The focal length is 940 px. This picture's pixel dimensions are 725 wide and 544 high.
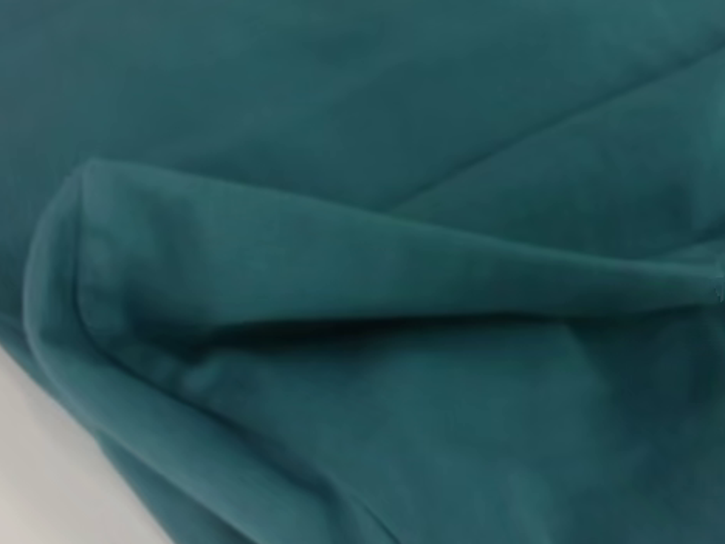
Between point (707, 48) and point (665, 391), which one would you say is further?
point (707, 48)

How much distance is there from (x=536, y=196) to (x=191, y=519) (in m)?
0.136

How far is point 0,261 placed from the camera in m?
0.255

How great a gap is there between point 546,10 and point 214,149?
0.128 metres

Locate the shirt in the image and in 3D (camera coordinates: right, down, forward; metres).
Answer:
(440, 189), at (0.023, -0.025, 0.280)

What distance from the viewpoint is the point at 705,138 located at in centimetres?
29.8

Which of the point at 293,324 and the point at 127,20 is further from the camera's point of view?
the point at 127,20

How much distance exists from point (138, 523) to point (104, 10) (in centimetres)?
16.4

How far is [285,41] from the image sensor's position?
0.305m

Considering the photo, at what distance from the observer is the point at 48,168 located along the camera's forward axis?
0.271 m

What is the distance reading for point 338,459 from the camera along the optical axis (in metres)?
0.226

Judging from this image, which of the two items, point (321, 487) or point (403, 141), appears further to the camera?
point (403, 141)

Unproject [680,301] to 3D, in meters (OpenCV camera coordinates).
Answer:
(0.090, 0.008, 0.266)

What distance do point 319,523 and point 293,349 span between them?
48mm

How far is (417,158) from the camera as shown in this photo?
0.941 feet

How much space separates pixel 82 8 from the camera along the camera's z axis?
0.301m

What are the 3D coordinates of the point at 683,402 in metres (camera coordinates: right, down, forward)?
(0.086, 0.035, 0.254)

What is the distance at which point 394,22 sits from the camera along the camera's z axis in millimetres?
314
